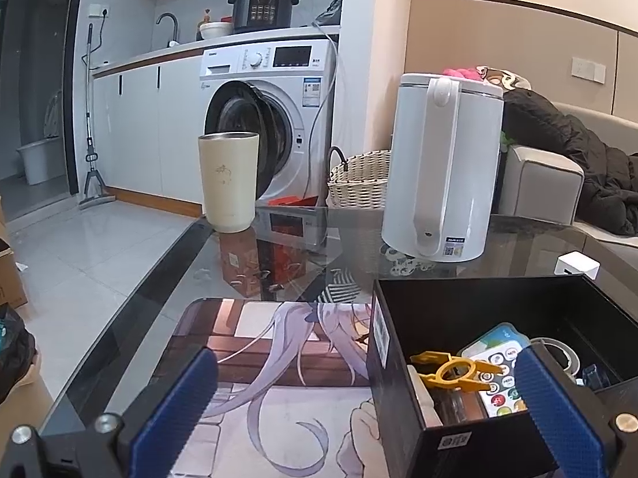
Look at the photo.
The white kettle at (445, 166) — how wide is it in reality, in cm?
approx. 13.6 cm

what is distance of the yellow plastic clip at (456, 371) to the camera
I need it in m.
approx. 0.219 m

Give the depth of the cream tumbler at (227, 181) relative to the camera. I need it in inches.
approx. 16.8 in

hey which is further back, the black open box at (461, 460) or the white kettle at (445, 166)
the white kettle

